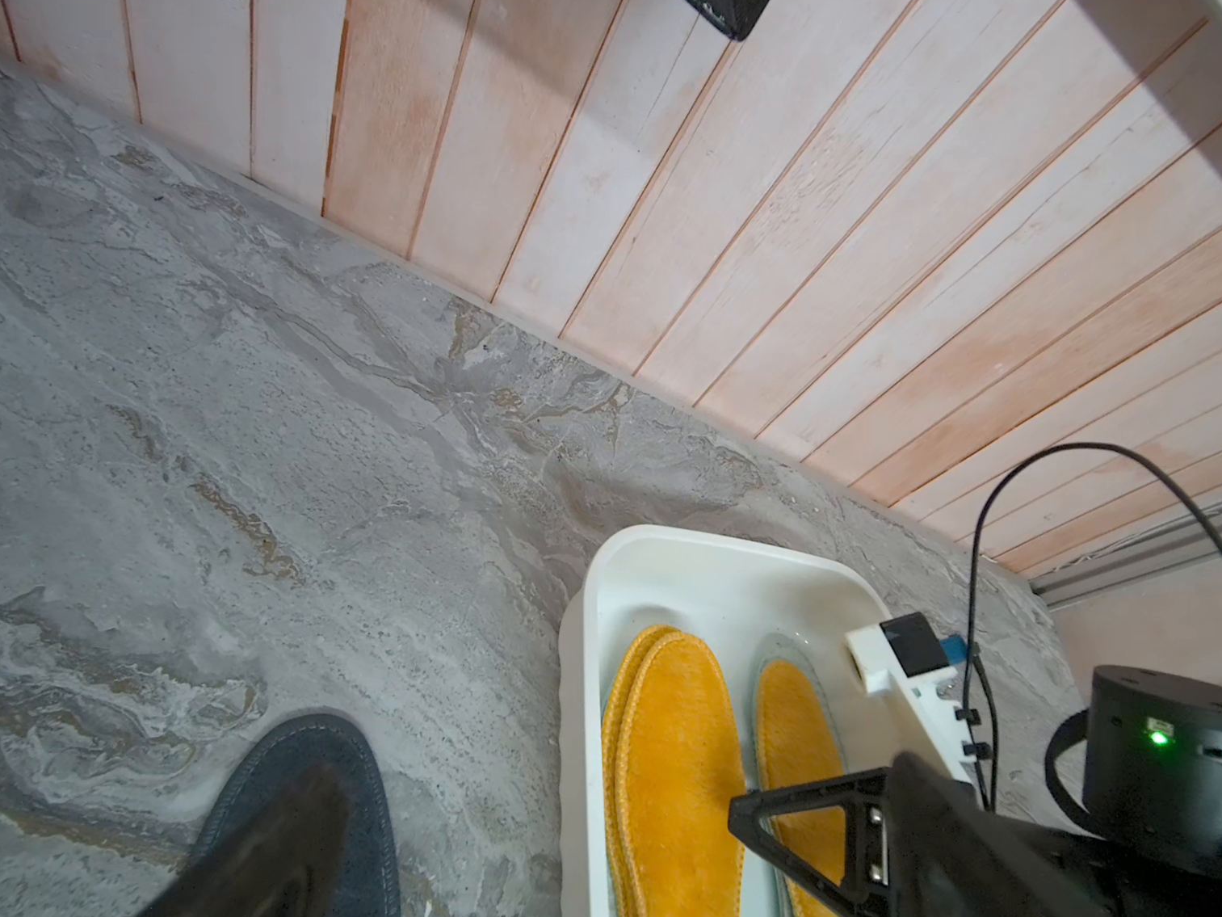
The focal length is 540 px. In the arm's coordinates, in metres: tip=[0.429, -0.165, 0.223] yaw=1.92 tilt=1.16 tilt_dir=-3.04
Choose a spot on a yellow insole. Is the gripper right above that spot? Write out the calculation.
Yellow insole: at (794, 740)
Spot straight below the gripper: (391, 847)
Gap right in the picture ≈ 0.230 m
Gap up in the picture ≈ 0.058 m
Picture right, in the arm's axes = (cos(yaw), sin(yaw)) = (cos(1.92), sin(1.92)) = (-0.342, 0.940)
Picture up, in the arm's axes = (-sin(yaw), cos(yaw)) = (-0.940, -0.342)
Move = gap right × picture right + gap up × picture up = 0.230 × (-0.342, 0.940) + 0.058 × (-0.940, -0.342) = (-0.133, 0.196) m
Target = tip + move = (0.429, -0.165) + (-0.133, 0.196) = (0.296, 0.031) m
Distance to move = √((-0.133)² + 0.196²) = 0.237 m
Lined up (within 0.02 m)? 0.237 ≥ 0.02, so no
